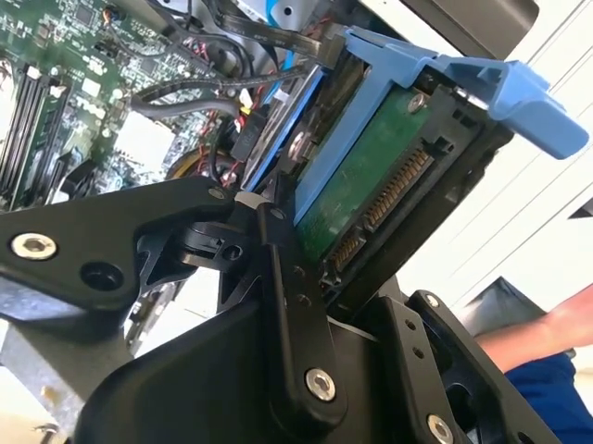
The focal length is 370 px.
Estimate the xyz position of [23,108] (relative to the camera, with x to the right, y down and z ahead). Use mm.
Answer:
(-241, -99, 322)

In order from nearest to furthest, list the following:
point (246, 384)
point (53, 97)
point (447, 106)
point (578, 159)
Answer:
1. point (246, 384)
2. point (447, 106)
3. point (53, 97)
4. point (578, 159)

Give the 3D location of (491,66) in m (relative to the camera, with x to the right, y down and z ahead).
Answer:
(0.044, -0.034, 0.081)

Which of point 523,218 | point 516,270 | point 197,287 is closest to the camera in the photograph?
point 197,287

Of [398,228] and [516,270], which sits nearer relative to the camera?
[398,228]

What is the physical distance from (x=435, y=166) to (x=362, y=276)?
1.49 inches

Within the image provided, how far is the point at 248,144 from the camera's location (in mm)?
159

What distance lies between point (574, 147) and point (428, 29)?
12.8 cm

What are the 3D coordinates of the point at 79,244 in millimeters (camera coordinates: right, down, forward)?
(-41, 5, 70)

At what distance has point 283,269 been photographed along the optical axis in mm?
91

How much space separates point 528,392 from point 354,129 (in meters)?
0.821

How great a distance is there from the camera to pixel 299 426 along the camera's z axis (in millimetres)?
62

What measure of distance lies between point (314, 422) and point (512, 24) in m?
0.202

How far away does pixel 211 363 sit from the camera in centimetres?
6.8

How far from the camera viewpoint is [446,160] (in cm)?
9.1

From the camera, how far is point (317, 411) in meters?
0.061

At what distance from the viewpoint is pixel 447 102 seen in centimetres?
8.9

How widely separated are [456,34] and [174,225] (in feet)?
0.545

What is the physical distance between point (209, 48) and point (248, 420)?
0.318 metres

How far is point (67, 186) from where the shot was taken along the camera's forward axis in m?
0.305

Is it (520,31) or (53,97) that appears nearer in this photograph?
(520,31)

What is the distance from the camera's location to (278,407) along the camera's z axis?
0.209ft

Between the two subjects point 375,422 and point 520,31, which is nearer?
point 375,422
